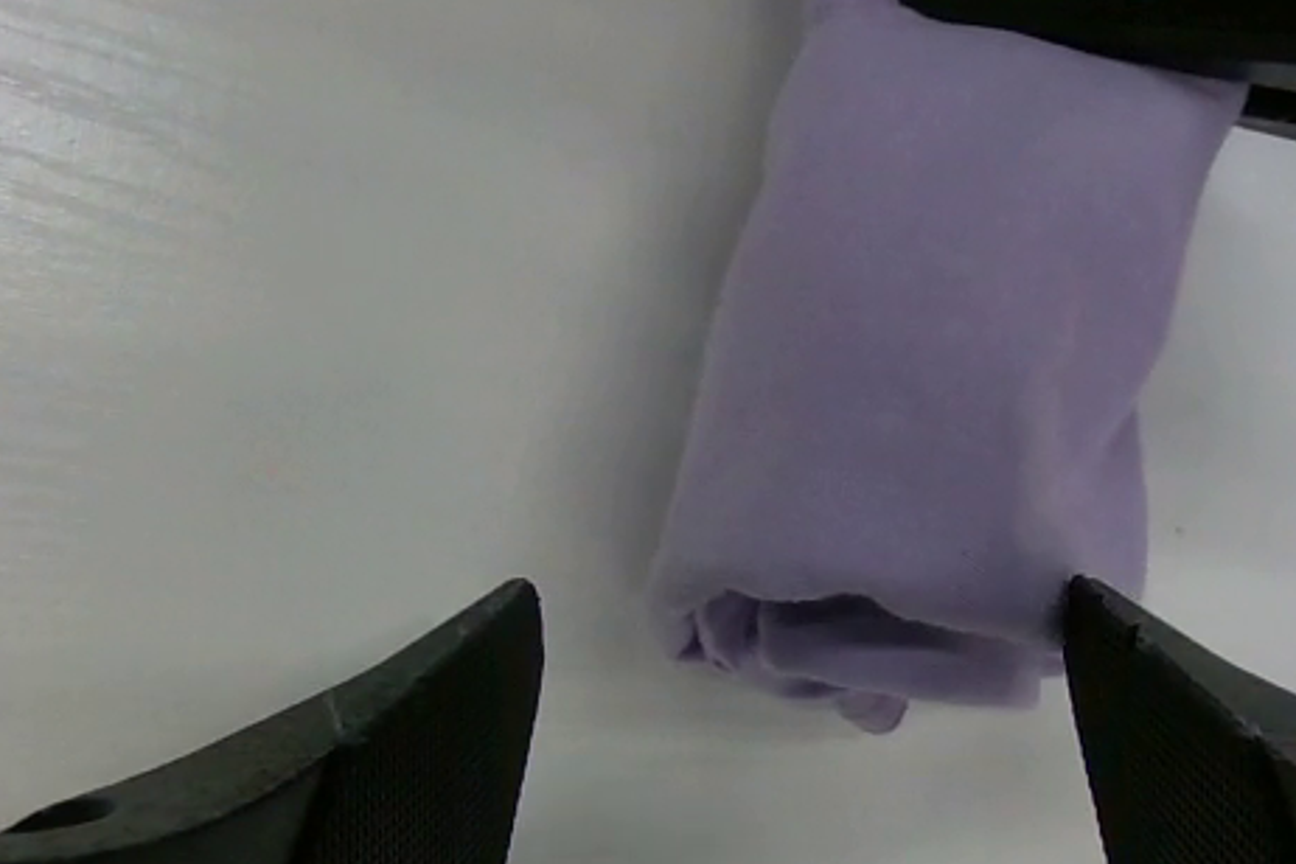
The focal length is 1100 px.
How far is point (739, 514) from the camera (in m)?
0.136
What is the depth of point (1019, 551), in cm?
13.6
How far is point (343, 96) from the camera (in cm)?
16.2
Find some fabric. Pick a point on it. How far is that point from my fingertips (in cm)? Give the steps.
Where the fingertips would meet: pixel (796, 619), depth ~ 14.9 cm
Fabric: pixel (913, 455), depth ~ 13.6 cm
Forward = object depth - fingertip depth = 13.6 - 14.9 = -1.3 cm
Right of the fingertips ~ 1.5 cm
Down from the fingertips ~ -2.2 cm
Straight-line distance = sqrt(forward**2 + right**2 + down**2) = sqrt((-1.3)**2 + 1.5**2 + (-2.2)**2) = 3.0 cm
